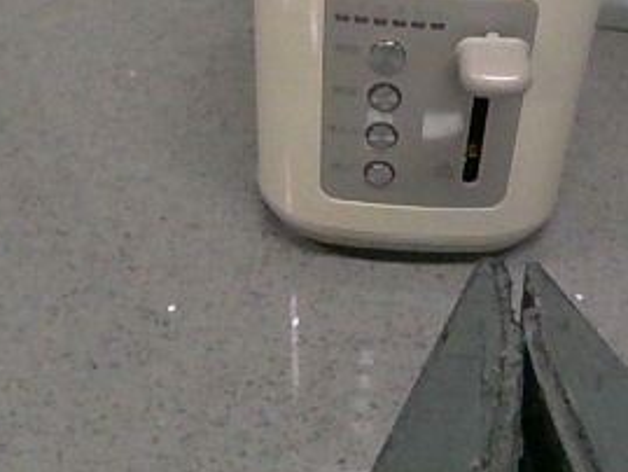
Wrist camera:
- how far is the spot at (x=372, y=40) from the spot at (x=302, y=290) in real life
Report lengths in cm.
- Approx. 13.6 centimetres.
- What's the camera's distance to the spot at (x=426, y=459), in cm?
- Approx. 7.2 centimetres.
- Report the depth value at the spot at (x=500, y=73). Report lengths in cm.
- Approx. 34.6 centimetres.
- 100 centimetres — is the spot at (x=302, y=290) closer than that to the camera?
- Yep.
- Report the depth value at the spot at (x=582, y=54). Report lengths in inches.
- Approx. 15.2 inches.
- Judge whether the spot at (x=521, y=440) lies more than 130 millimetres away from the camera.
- Nope.
